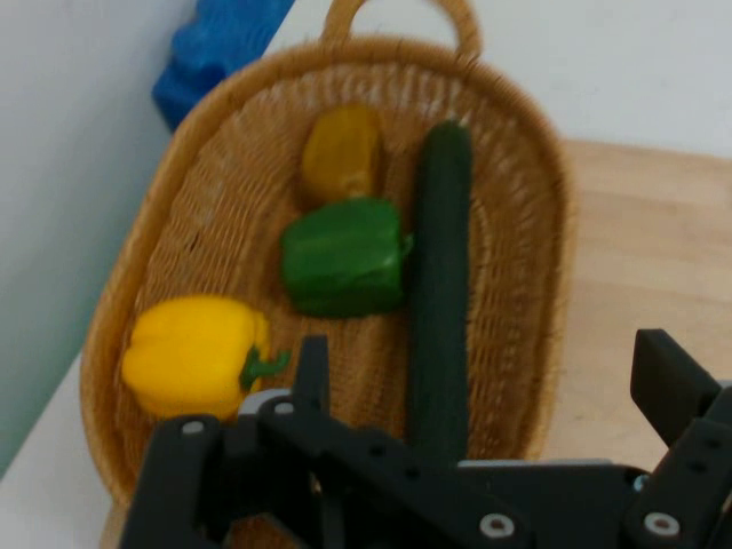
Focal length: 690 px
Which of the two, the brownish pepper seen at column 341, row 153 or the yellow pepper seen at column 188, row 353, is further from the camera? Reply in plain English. The brownish pepper is more distant.
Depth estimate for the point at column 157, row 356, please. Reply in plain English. 15.3 in from the camera.
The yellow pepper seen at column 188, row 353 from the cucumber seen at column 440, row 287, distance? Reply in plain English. Roughly 6.0 in.
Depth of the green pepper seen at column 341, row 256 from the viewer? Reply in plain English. Roughly 16.3 in from the viewpoint.
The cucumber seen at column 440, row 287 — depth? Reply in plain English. Maybe 16.4 in.
